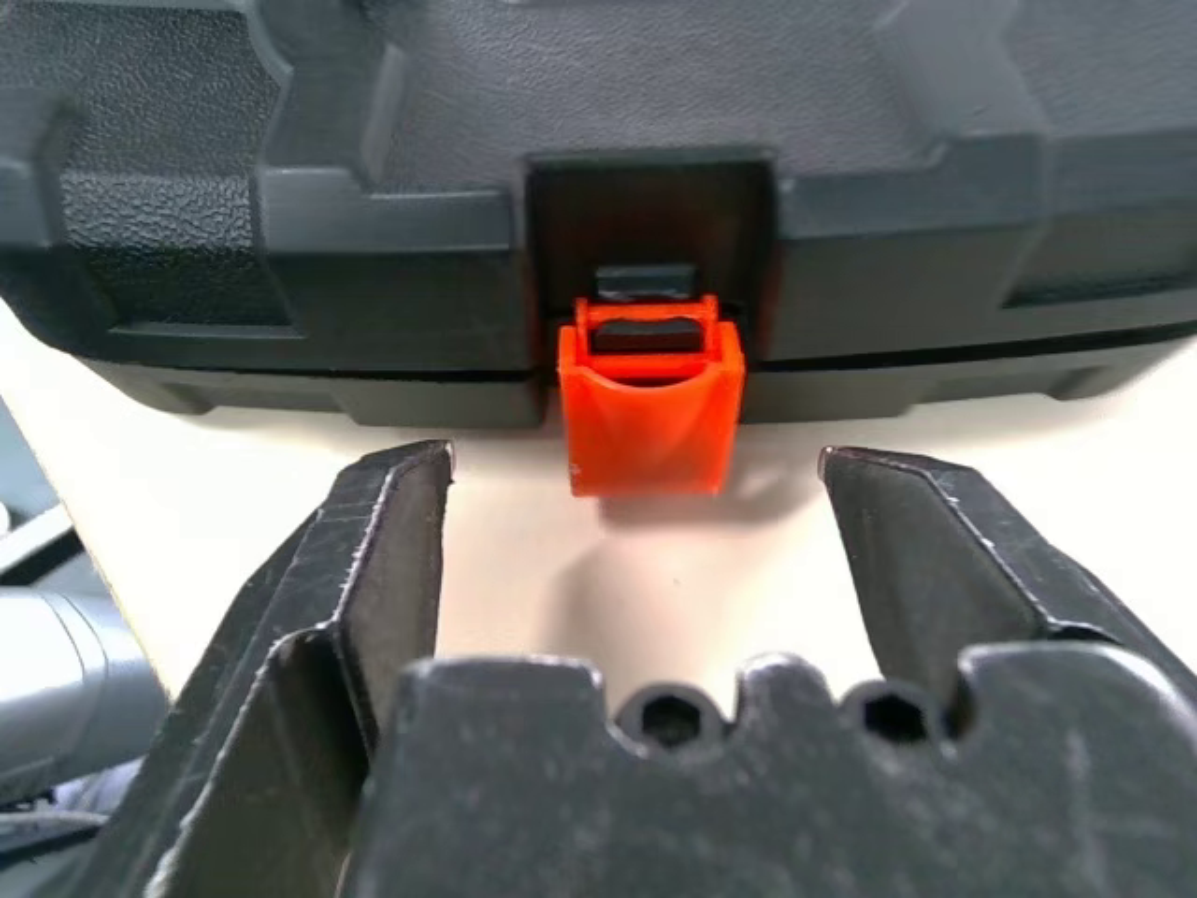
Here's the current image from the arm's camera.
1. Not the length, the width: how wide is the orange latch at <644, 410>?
2.7 cm.
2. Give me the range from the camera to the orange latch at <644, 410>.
11.0 cm.
